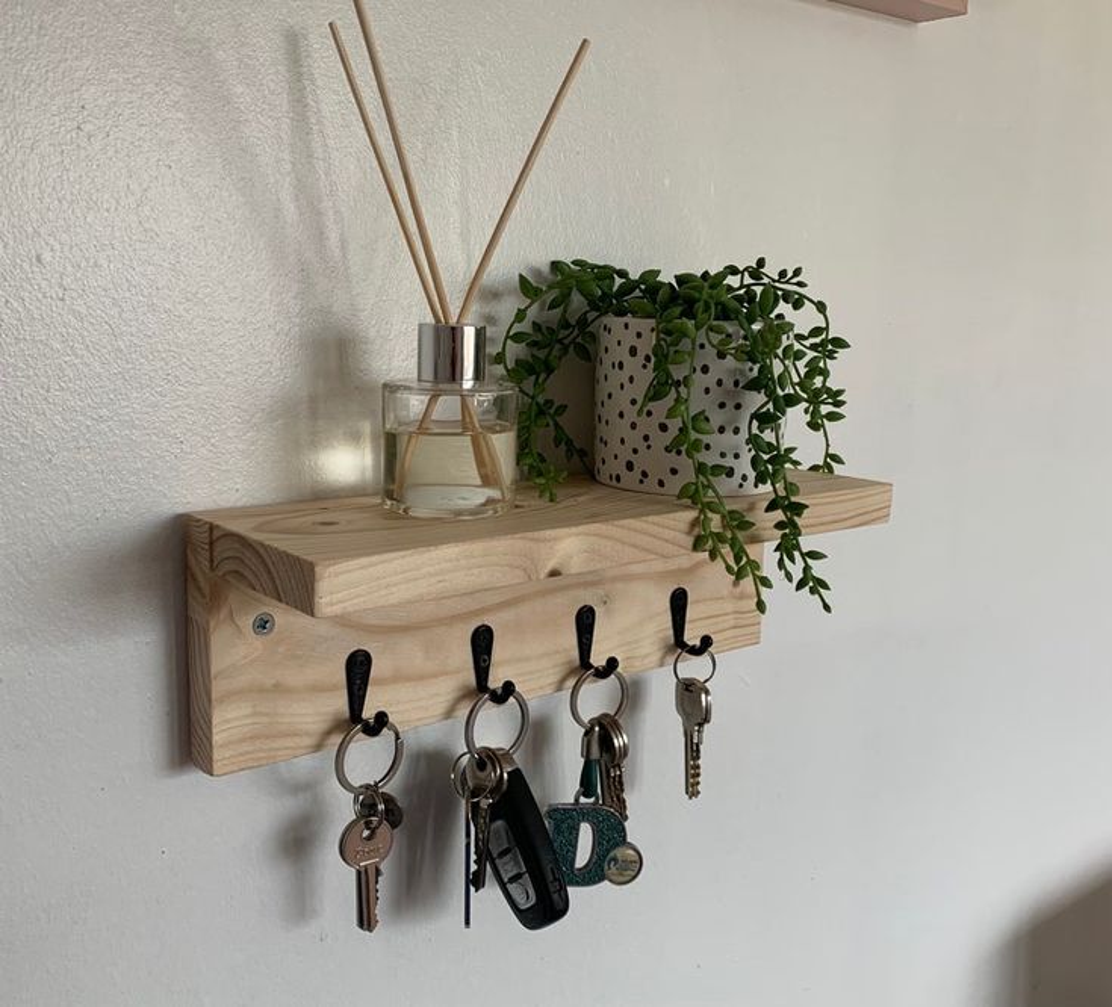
the car key fob at x=525, y=853 width estimate (mm):
30
the glass diffuser bottle width (real) (mm):
55
the silver key at x=480, y=806 longest dimension (mm):
64
the white planter width, estimated (mm):
90
breadth of the silver key ring at x=345, y=753 (mm):
32
the reed stick at x=383, y=170_width (mm):
4
